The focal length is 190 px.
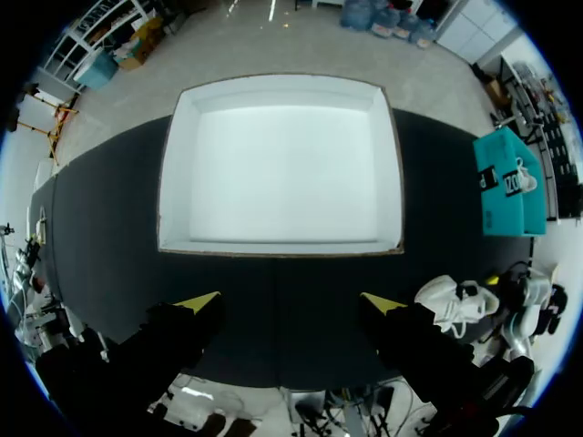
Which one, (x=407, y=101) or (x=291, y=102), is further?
(x=407, y=101)

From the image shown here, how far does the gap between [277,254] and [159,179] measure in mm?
220

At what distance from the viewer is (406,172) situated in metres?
0.35

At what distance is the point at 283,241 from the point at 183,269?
0.22 meters

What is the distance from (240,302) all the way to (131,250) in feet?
1.01

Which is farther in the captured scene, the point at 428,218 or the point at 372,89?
the point at 428,218

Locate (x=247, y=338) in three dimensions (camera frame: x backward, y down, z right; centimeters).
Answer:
(-35.1, 24.5, -9.6)

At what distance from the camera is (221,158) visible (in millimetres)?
348

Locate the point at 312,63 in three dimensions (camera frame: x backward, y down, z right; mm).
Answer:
(-466, -526, 67)

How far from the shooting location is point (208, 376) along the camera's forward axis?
35.2 centimetres

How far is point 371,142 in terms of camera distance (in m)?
0.35

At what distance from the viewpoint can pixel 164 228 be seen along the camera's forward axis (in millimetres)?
261

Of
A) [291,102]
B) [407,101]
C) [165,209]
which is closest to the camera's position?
[165,209]

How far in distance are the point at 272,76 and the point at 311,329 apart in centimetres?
47.7

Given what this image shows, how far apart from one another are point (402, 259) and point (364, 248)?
0.15m

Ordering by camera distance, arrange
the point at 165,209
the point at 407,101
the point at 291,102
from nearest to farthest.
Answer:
the point at 165,209
the point at 291,102
the point at 407,101

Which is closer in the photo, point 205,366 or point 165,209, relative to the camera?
point 165,209

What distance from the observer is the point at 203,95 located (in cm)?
27.9

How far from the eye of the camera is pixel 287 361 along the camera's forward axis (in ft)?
1.15

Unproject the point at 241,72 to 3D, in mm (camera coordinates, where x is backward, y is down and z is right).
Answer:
(-456, -480, -160)

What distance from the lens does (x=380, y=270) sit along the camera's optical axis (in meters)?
0.35

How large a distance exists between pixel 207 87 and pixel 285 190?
0.25 metres

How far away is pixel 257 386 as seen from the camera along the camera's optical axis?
352 mm
